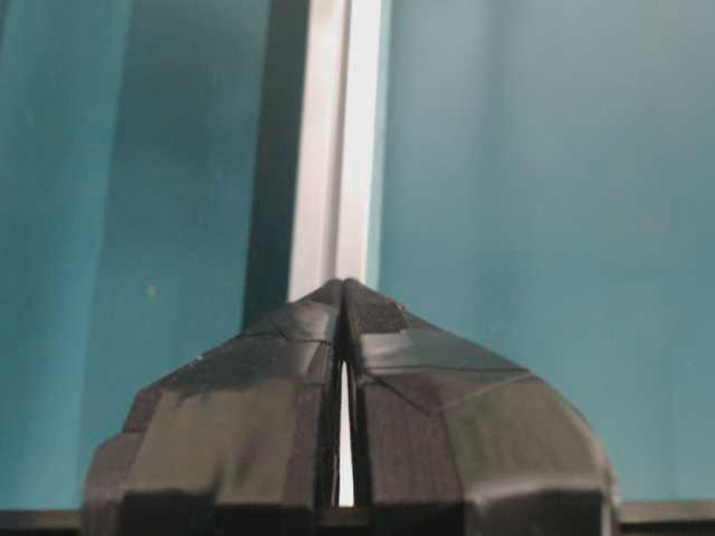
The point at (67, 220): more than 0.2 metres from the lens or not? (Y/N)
Y

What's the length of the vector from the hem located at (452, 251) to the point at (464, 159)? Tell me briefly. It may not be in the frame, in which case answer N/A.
N/A

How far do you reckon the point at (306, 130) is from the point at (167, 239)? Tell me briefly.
I get 0.084 metres.

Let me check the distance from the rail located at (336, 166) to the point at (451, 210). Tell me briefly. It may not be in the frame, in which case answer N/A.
Somewhere around 0.066 metres.

